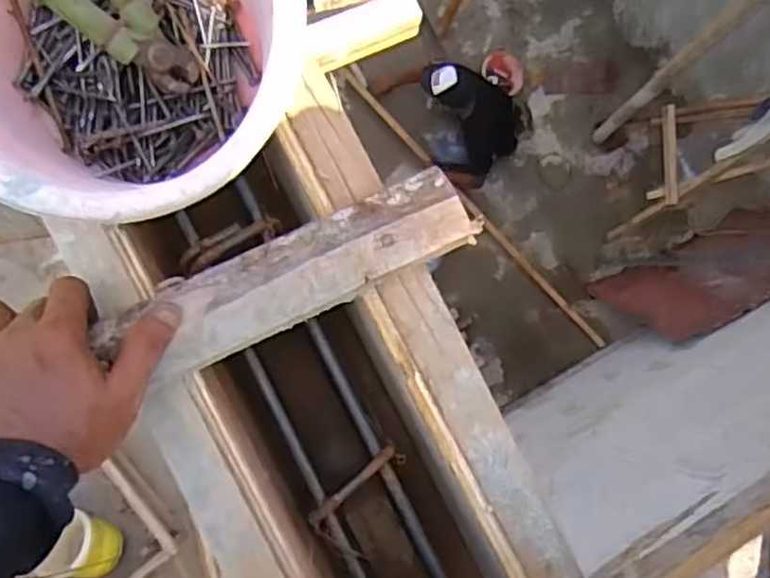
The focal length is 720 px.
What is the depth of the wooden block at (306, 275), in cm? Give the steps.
Edge pixels: (102, 357), (459, 194)
Actual span ~ 25.6 cm
Apparent span = sqrt((459 - 102)**2 + (357 - 194)**2) = 392 px
Distance from the camera = focal length * actual span / apparent span = 720 * 25.6 / 392 = 47.0 cm
